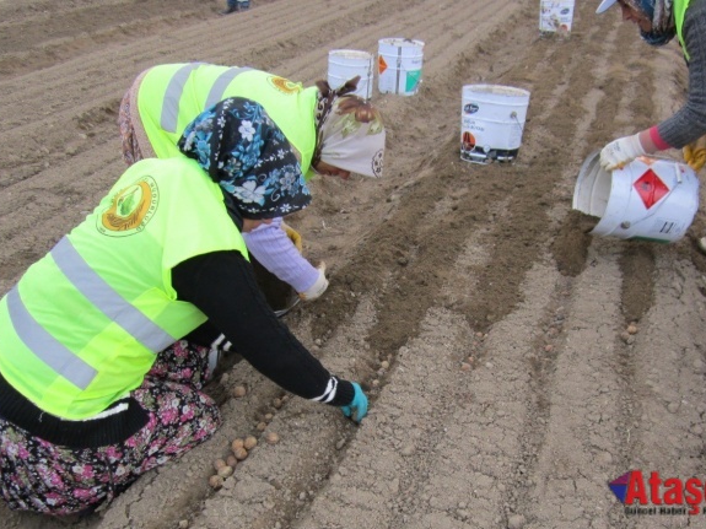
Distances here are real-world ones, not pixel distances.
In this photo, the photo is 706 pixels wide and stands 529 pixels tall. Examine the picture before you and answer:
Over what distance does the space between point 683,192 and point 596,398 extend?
1.24 metres

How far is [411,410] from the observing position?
2.35 m

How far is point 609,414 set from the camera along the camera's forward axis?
228 cm

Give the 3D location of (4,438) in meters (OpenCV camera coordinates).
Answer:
(-1.01, 0.51, 1.87)

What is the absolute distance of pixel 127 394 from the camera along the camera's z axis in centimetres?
196

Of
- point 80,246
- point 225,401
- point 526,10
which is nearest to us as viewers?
point 80,246

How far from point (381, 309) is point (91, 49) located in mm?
6089

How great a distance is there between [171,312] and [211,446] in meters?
0.67

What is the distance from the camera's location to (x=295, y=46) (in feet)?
25.1

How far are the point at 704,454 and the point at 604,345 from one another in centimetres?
61

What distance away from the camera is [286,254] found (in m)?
2.54

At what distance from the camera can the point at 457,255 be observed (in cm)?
332

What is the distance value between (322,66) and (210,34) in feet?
6.85

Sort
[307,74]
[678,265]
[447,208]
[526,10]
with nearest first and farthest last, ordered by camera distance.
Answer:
[678,265], [447,208], [307,74], [526,10]

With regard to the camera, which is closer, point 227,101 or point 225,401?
point 227,101

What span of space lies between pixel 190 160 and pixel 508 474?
1.42 metres

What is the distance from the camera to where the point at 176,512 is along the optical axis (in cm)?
202

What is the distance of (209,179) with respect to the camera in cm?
176

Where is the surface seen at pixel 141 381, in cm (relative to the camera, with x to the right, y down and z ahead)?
(-66, 36, 200)

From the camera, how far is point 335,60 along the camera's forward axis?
5251 mm

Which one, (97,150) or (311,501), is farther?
(97,150)

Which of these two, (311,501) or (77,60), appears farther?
(77,60)

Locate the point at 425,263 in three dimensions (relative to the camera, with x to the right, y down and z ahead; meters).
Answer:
(0.37, -0.01, 3.22)
